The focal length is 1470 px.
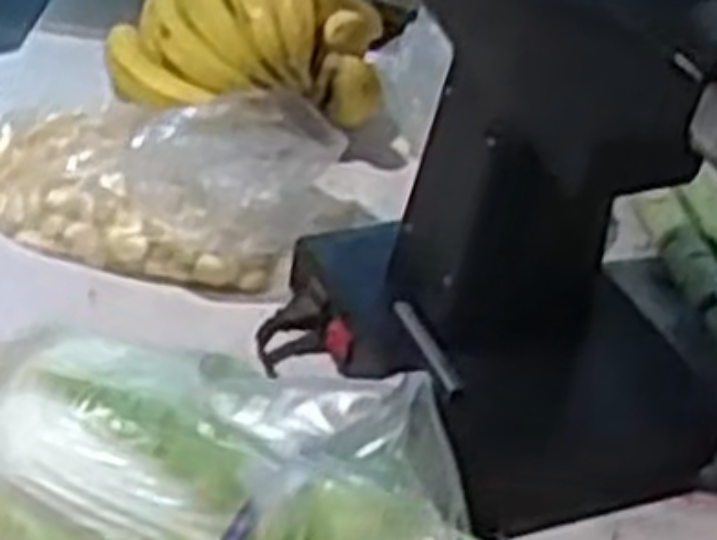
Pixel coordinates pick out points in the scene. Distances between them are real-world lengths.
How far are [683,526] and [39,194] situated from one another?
0.541 meters

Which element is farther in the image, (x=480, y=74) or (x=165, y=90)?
(x=165, y=90)

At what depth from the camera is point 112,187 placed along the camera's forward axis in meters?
1.105

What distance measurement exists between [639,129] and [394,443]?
226 mm

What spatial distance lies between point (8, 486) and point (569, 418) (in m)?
0.379

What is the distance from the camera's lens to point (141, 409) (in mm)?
764

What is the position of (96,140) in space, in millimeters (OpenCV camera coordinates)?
(-206, -102, 1143)

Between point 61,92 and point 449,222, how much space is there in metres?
0.524

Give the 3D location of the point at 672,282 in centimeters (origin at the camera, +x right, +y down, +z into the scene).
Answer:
(23.9, 1.0, 115.1)

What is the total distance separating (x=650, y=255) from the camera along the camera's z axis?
1180 mm

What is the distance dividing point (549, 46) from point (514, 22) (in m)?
0.034

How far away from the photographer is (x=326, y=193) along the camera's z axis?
120.7cm

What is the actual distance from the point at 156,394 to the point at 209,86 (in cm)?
47.1

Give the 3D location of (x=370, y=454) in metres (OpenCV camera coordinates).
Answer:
(0.006, 0.093, 0.743)

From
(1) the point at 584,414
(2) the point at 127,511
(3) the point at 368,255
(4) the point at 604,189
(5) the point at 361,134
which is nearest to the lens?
(2) the point at 127,511

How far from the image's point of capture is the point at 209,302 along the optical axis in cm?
110.3

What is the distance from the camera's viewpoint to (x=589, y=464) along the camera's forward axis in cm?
98.1

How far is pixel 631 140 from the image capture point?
833 mm

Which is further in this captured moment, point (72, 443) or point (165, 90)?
point (165, 90)

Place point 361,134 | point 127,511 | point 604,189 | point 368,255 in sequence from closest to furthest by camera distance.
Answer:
1. point 127,511
2. point 604,189
3. point 368,255
4. point 361,134

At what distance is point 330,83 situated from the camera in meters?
1.184

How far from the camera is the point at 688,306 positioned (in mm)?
1139

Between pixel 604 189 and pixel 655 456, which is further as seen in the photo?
pixel 655 456
